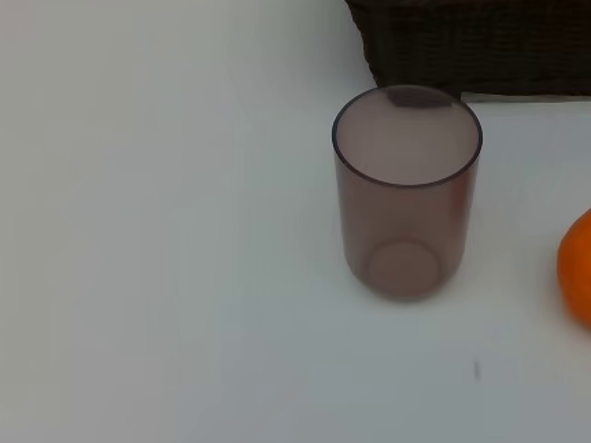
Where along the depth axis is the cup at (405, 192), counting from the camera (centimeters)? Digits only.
36.8
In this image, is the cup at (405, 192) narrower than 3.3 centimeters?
no
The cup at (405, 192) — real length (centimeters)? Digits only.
11.2
